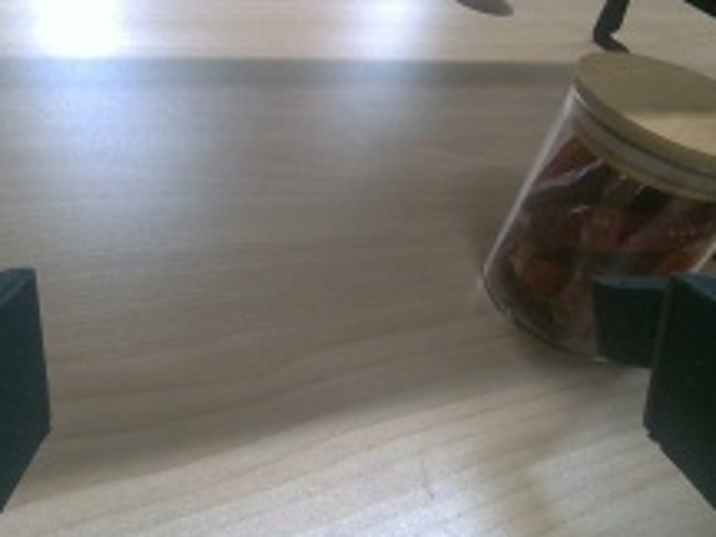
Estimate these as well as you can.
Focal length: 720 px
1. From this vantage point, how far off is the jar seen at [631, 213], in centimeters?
It's about 17.1 cm away.
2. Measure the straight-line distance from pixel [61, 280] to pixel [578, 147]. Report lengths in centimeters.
My estimate is 12.7 cm.
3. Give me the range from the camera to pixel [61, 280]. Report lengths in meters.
Its depth is about 0.169 m.
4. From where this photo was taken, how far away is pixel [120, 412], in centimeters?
About 14.6 cm.
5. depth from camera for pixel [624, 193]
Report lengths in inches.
I'd estimate 6.7 in.
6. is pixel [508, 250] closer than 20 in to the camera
Yes
